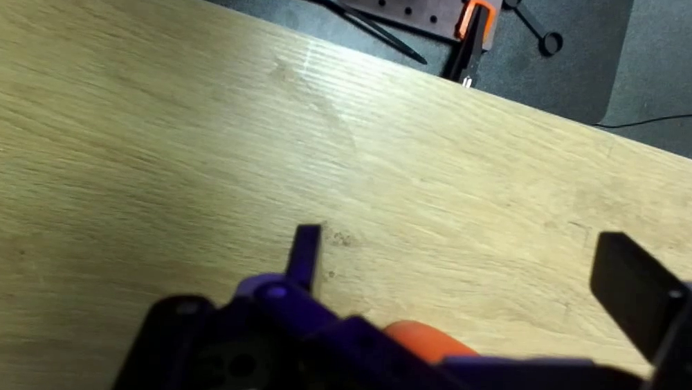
distance the cup @ [425, 341] to the spot at [509, 193]: 13 cm
the cup @ [425, 341] z distance from camera: 34 cm
the spot at [509, 193] distance to camera: 39 cm
the spot at [312, 55] range from camera: 34 cm
the spot at [516, 240] / the spot at [260, 208] distance: 20 cm
distant one of the spot at [516, 240], the spot at [133, 163]: the spot at [516, 240]
closer: the spot at [260, 208] or the spot at [634, 209]: the spot at [260, 208]
